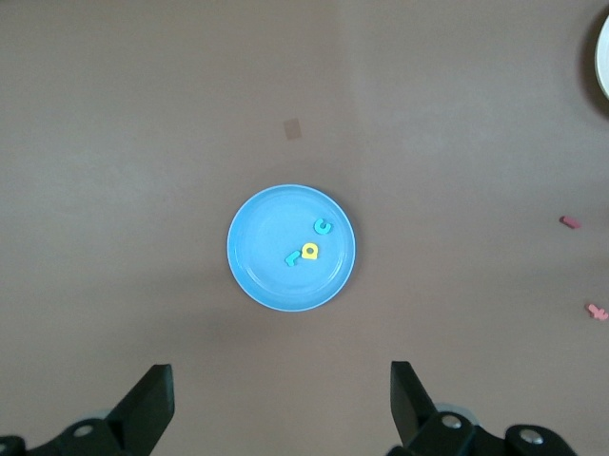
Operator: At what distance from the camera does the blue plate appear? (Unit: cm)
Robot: approx. 58.2 centimetres
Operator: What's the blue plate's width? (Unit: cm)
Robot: approx. 19.6 centimetres
